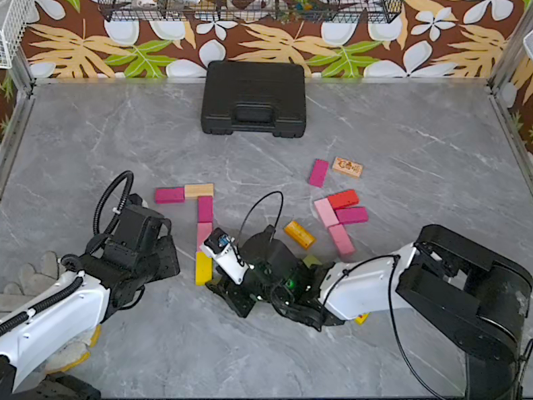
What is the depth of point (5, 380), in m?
0.425
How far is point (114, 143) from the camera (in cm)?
111.3
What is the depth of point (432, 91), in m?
1.217
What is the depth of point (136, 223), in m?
0.691
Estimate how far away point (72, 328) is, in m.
0.563
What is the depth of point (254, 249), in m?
0.738
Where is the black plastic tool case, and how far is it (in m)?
(282, 85), 1.169 m
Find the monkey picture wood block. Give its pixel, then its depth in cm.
(342, 165), 105.9 cm
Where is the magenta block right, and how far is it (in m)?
(344, 215), 1.026 m
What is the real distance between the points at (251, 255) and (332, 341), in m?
0.252
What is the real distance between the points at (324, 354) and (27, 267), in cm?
56.1
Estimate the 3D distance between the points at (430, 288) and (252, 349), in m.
0.426
